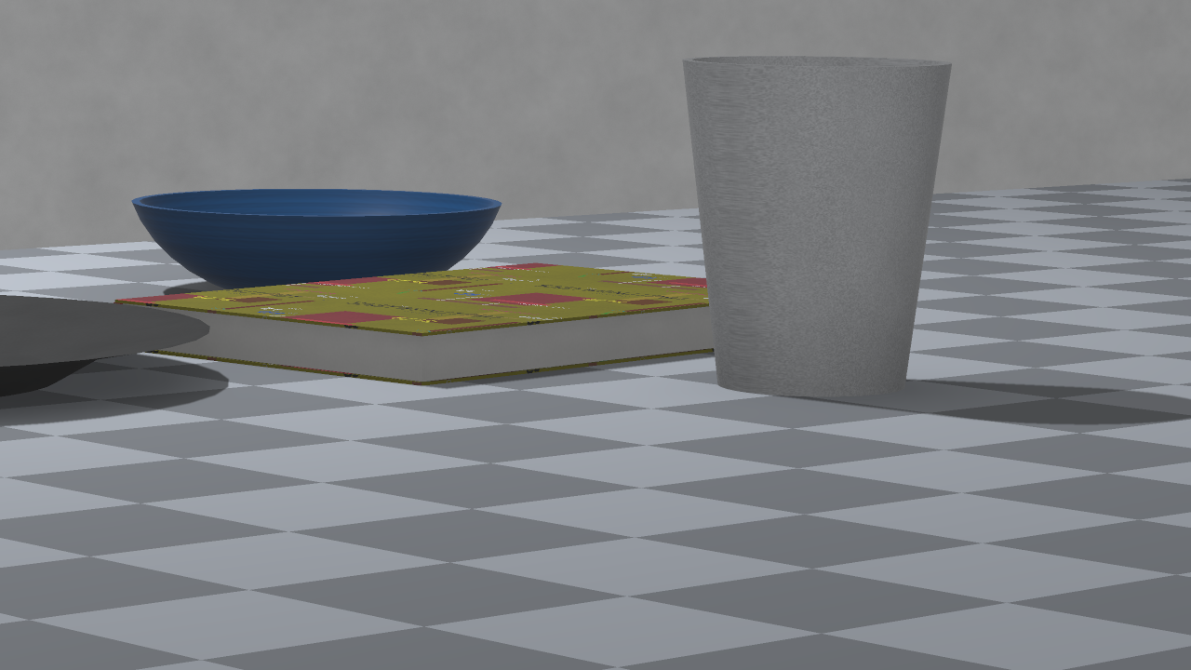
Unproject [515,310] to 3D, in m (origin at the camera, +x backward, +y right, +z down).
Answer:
(-1.311, -0.026, -0.008)

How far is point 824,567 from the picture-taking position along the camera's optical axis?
91.2 centimetres

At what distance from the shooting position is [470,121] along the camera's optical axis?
13.768 ft

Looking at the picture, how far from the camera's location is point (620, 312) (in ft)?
4.294

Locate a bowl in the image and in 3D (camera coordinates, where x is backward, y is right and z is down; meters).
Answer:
(314, 239), at (-1.464, -0.101, -0.034)

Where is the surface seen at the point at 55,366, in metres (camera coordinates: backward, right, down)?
(-1.194, -0.158, 0.009)

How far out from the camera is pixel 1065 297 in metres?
1.546

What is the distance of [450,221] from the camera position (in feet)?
4.870

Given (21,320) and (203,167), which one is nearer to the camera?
(21,320)

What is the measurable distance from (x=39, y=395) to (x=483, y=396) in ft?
0.432

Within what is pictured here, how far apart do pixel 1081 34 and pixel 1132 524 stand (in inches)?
136.90

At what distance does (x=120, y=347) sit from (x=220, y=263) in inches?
9.84

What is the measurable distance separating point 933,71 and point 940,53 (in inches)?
124.43

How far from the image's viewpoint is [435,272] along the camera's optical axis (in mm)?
1441

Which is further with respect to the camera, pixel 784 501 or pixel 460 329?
pixel 460 329

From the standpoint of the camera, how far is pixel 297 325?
127.7 centimetres

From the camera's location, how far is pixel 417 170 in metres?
4.183

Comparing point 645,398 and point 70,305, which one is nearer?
point 645,398
